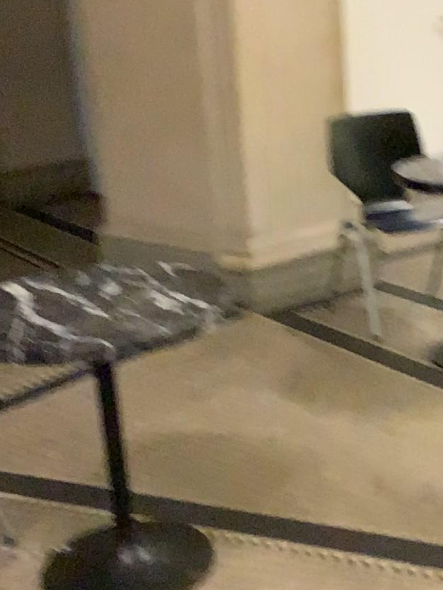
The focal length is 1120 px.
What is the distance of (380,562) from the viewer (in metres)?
2.82

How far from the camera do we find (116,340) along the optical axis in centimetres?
262

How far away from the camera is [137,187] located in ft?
16.3

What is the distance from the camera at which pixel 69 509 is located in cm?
318

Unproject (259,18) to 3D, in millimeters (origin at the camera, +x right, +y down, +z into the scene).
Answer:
(158, -1154, 4685)

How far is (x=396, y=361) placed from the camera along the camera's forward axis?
162 inches

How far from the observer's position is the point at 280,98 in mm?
4850

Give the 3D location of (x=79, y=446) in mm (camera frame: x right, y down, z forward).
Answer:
(-437, 469, 3531)

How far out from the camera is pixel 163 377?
4.09 meters

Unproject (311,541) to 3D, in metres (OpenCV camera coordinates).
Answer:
(0.24, 0.64, 2.92)

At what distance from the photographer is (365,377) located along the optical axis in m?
4.00

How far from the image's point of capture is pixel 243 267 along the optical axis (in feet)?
16.2
